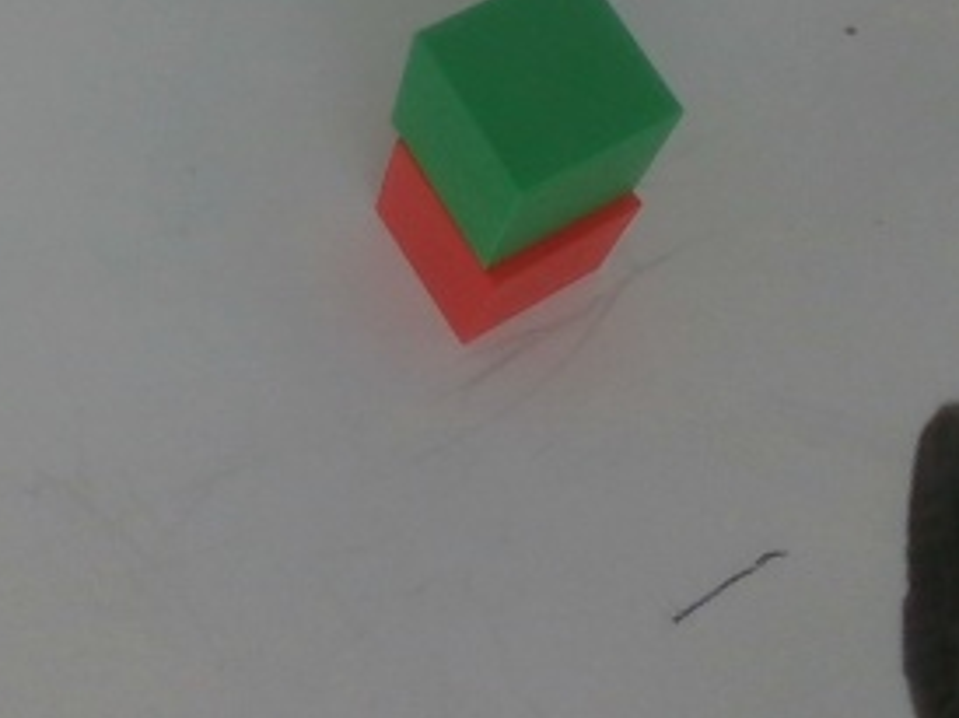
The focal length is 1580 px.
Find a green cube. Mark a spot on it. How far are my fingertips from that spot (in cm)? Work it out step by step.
Where the fingertips would meet: pixel (443, 557), depth ≈ 11.9 cm
Green cube: pixel (537, 113), depth ≈ 37.9 cm
Forward = object depth - fingertip depth = 37.9 - 11.9 = 26.0 cm
Right of the fingertips ≈ 3.1 cm
Down from the fingertips ≈ -3.8 cm
Straight-line distance = sqrt(forward^2 + right^2 + down^2) = sqrt(26.0^2 + 3.1^2 + (-3.8)^2) = 26.5 cm
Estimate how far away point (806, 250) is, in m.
0.493
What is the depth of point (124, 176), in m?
0.486
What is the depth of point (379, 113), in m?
0.505
